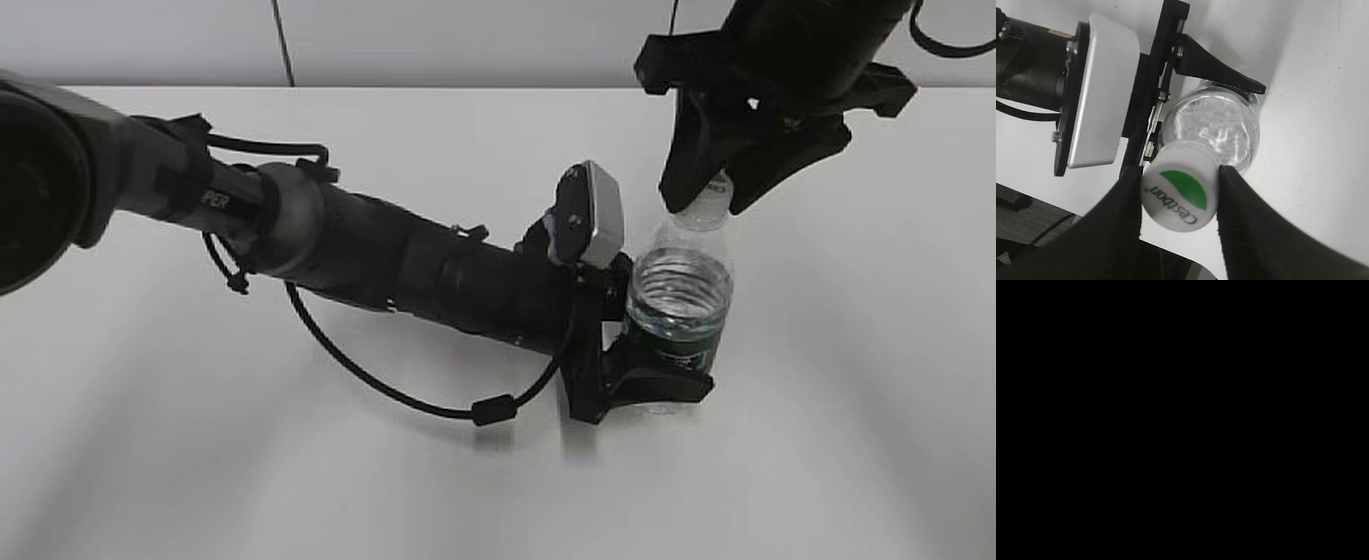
Say how far the tool tip is from the cap near (1179,195). [m] Answer in JSON. Answer: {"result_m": 0.016}
